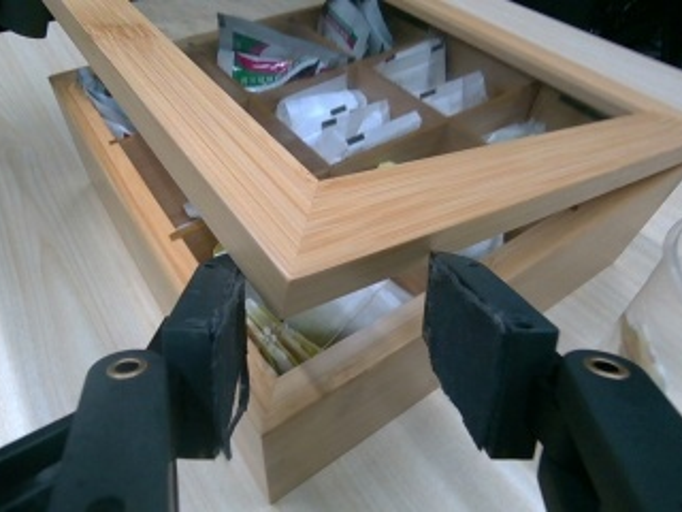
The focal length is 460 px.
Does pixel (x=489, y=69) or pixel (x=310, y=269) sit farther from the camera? pixel (x=489, y=69)
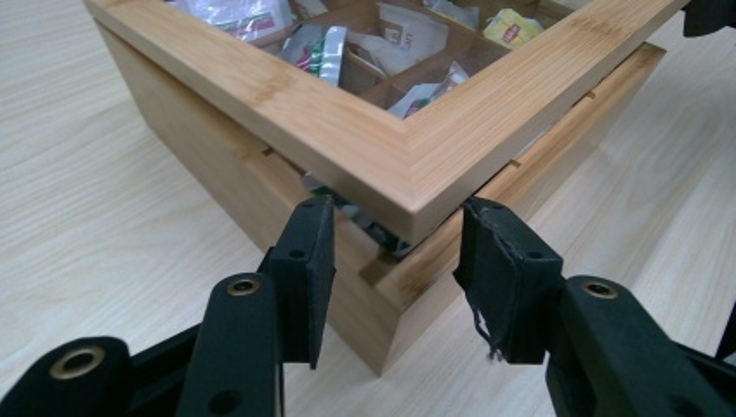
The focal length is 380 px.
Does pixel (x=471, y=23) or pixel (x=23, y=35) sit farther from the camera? pixel (x=23, y=35)
